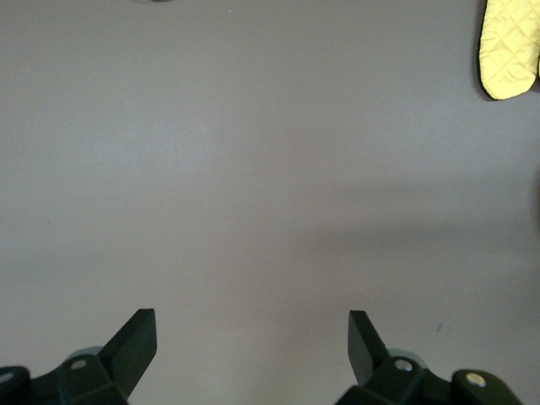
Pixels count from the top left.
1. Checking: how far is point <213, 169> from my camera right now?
57.8 cm
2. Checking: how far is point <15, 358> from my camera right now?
62.5 cm
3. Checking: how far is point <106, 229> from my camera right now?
59.2 cm
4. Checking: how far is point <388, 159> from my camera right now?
57.7 cm
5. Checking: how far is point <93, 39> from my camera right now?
54.9 cm
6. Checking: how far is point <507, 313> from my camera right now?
61.6 cm
